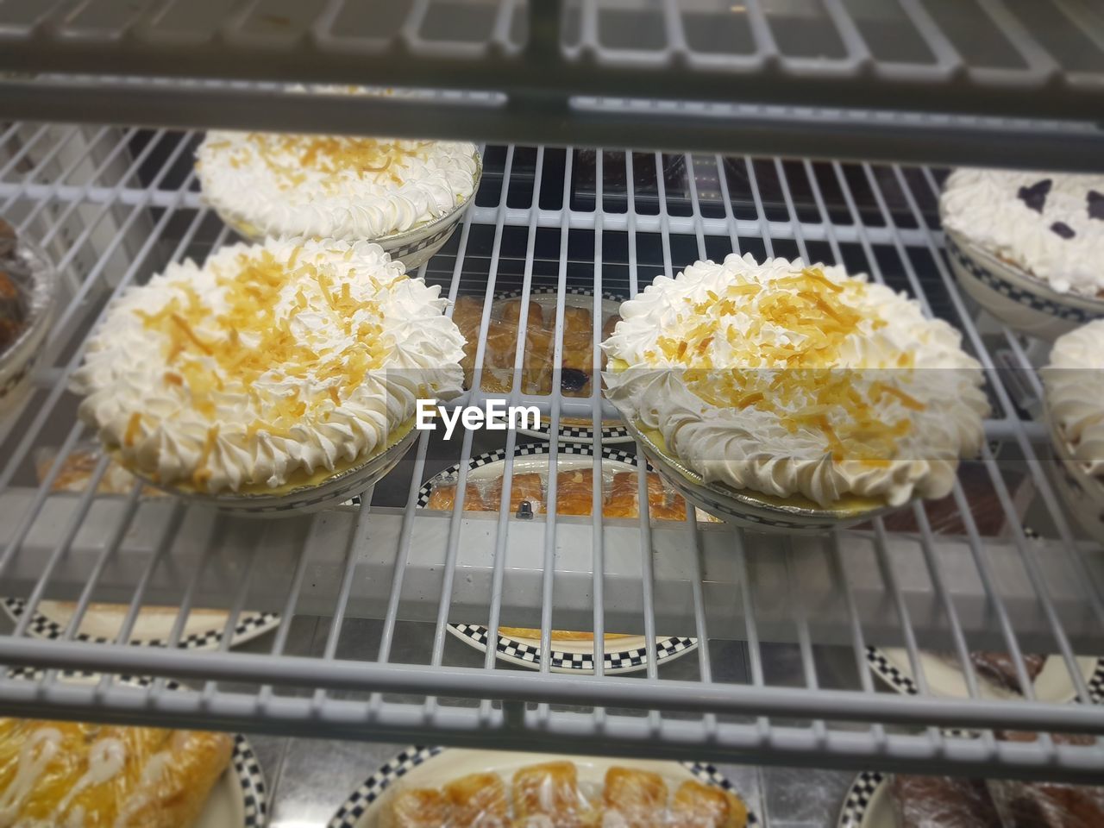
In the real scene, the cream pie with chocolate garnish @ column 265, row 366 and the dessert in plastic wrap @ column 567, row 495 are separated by 11.2 in, point to point.
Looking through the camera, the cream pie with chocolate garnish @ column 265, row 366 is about 27.0 in away.
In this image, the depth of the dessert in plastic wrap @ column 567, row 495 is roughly 33.5 in.
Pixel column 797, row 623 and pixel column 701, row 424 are 6.1 in apart.
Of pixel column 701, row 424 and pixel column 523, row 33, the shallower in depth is pixel column 523, row 33.
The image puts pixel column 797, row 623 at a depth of 27.8 in.
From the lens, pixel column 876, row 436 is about 26.1 in away.
